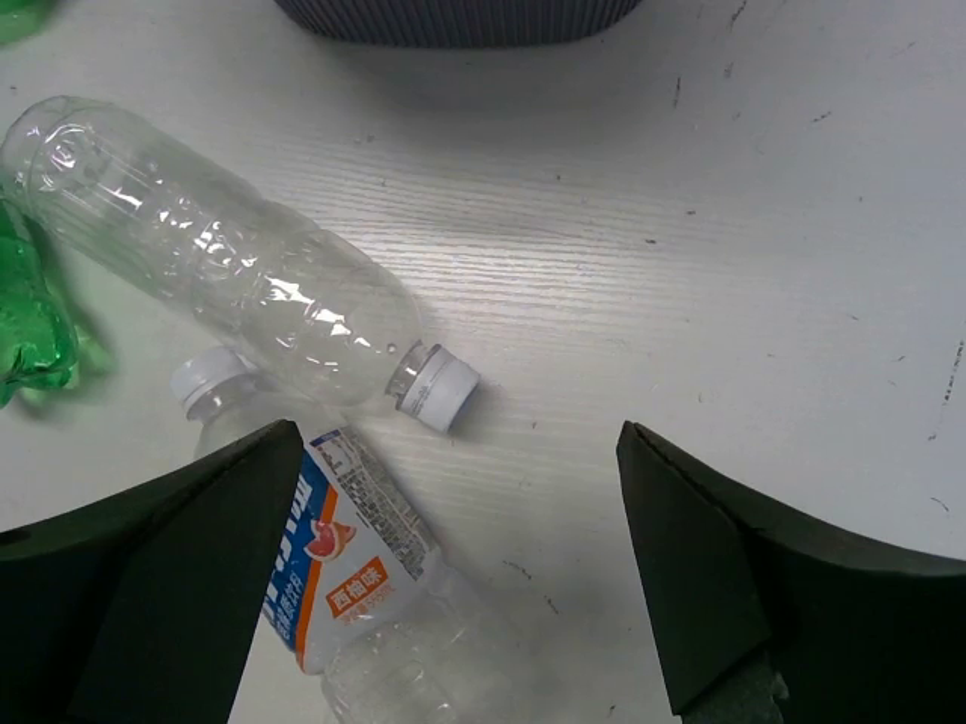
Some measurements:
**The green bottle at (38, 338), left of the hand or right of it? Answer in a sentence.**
The side of the gripper that the green bottle at (38, 338) is on is the left.

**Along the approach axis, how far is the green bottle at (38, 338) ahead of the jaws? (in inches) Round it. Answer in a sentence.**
The axial distance from the jaws to the green bottle at (38, 338) is 4 in.

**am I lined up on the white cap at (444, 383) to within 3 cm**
no

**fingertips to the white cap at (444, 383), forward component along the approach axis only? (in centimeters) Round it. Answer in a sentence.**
The forward offset of the white cap at (444, 383) from the gripper's fingertips along the gripper's axis is 6 cm.

